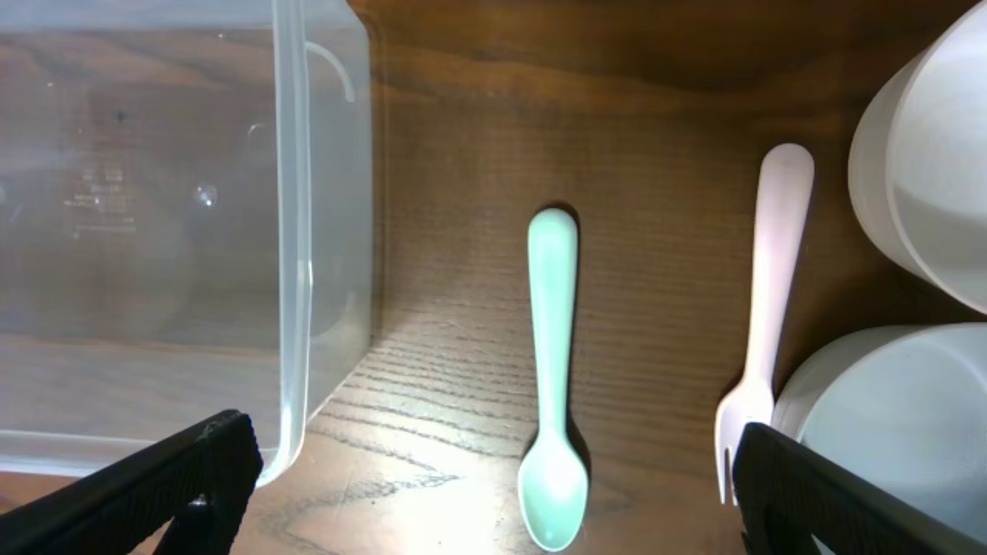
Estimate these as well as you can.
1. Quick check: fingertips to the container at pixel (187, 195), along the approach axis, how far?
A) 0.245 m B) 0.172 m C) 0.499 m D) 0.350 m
B
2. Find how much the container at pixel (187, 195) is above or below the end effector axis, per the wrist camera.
up: 0.004 m
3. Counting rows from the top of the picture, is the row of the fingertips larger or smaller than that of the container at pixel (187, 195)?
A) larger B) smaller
A
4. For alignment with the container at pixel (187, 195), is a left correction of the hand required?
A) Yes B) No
A
